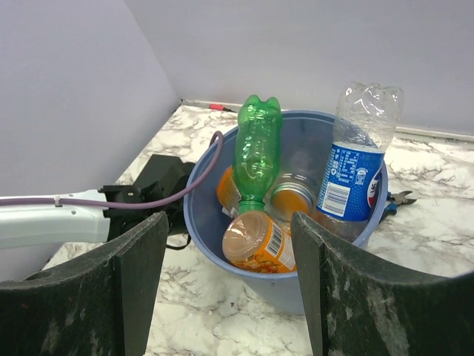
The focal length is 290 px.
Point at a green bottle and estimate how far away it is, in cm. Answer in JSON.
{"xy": [255, 166], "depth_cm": 35.0}
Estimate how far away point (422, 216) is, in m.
0.547
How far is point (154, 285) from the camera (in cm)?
12.7
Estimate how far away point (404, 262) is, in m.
0.507
